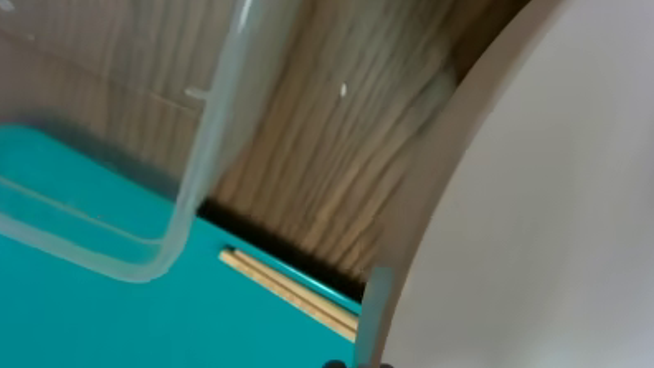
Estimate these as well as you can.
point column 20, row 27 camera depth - 0.26 m
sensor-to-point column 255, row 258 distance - 0.28 m
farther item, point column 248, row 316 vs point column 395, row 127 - point column 248, row 316
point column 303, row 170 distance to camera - 0.26 m
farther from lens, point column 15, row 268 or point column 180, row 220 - point column 15, row 268
